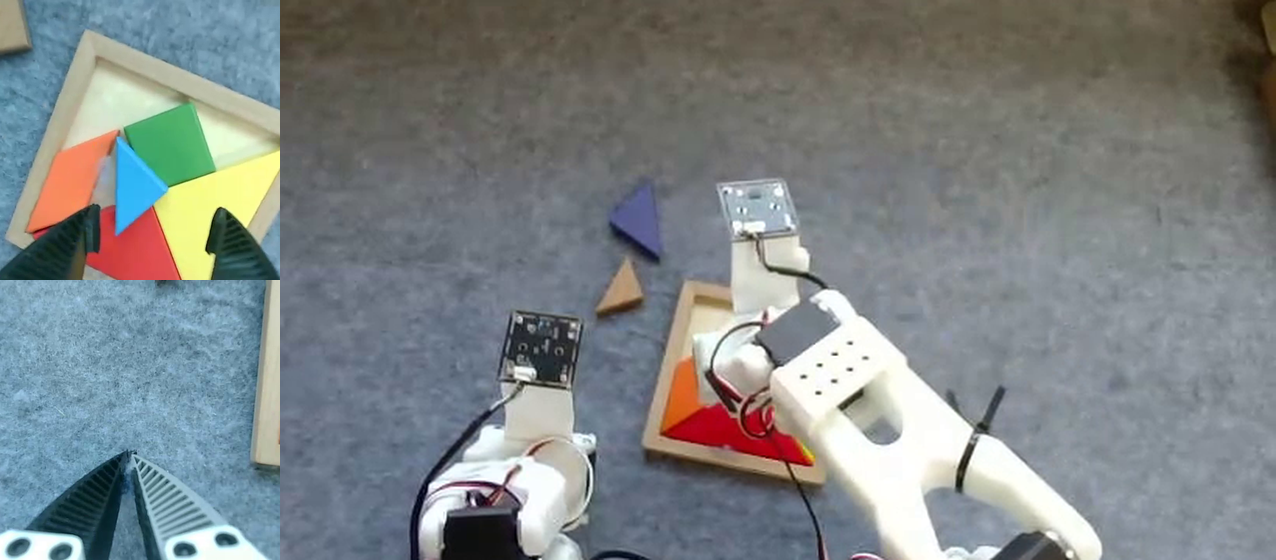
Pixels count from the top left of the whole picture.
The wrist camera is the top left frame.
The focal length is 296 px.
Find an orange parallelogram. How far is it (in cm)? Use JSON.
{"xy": [72, 181], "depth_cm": 15.3}
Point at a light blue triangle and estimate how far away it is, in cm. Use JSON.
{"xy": [134, 186], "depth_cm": 13.9}
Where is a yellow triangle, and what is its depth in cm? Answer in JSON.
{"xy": [210, 198], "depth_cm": 14.4}
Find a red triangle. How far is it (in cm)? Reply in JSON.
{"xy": [143, 257], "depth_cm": 15.2}
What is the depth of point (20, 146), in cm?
16.6
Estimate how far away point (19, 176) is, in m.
0.168
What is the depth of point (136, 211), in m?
0.140
